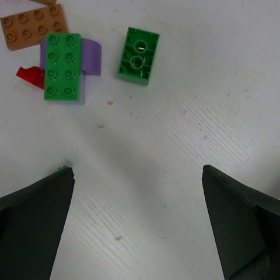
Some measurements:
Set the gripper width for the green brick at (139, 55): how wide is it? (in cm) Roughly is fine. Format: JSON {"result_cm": 3}
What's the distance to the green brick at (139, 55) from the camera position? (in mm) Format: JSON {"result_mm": 226}
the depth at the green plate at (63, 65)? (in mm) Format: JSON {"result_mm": 214}
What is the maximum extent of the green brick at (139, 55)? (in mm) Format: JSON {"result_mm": 50}
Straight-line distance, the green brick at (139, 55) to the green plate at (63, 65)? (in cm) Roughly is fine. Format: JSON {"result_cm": 7}
